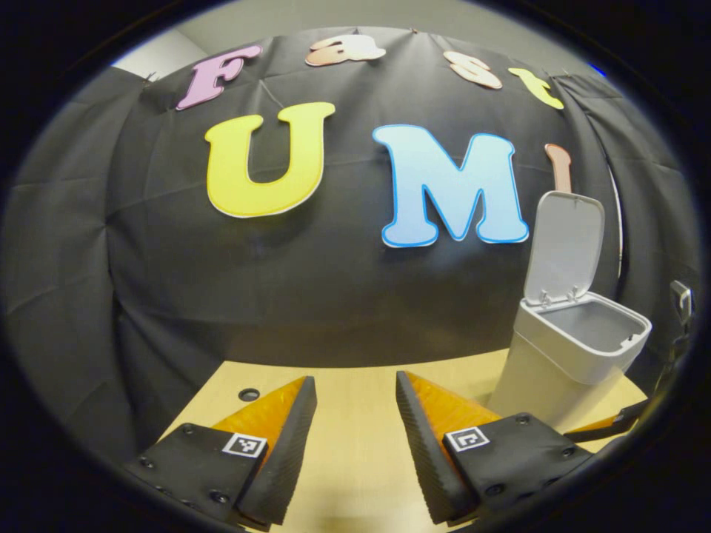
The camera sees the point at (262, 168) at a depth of 502 mm.
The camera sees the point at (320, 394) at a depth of 483 mm.
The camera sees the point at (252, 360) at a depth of 588 mm.
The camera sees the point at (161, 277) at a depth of 554 mm.
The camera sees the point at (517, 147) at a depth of 477 mm.
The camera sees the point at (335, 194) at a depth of 508 mm.
